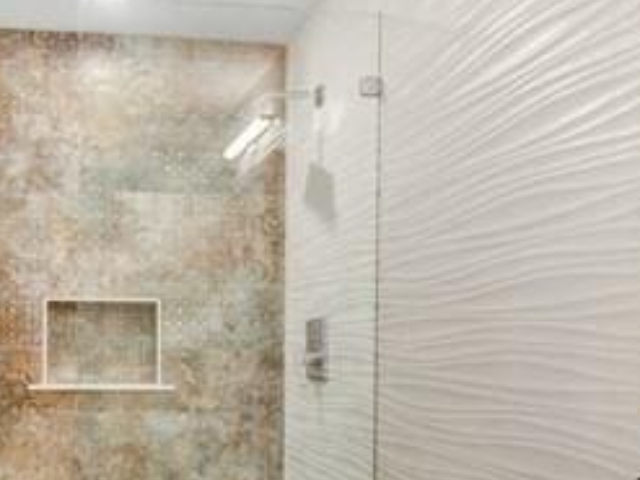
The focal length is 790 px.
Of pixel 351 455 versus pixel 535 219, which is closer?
pixel 535 219

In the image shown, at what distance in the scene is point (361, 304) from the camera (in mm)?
2292

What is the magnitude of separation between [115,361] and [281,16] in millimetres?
1257

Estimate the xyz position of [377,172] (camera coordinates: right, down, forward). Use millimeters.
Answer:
(142, -177, 2282)

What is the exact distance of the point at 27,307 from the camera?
8.73ft

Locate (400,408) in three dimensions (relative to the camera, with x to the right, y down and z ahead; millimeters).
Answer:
(197, 431, 2049)

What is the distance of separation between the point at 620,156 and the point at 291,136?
4.60ft

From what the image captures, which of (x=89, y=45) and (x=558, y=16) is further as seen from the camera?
(x=89, y=45)

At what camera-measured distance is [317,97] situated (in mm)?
2565

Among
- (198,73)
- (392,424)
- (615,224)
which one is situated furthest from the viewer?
(198,73)

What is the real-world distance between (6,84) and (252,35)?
89 centimetres

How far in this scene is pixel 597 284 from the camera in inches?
54.5

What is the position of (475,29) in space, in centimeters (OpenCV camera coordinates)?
(31, -43, 181)

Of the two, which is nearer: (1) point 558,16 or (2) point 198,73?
(1) point 558,16

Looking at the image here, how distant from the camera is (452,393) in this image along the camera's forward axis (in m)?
1.80

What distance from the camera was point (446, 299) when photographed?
6.11ft

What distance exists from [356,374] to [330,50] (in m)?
0.99

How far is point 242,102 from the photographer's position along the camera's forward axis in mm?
2555

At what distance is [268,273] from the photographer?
2603 millimetres

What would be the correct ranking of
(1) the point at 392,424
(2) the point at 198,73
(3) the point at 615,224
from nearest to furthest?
(3) the point at 615,224
(1) the point at 392,424
(2) the point at 198,73

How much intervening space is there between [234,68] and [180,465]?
1277 mm

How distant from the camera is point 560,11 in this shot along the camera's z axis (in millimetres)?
1528
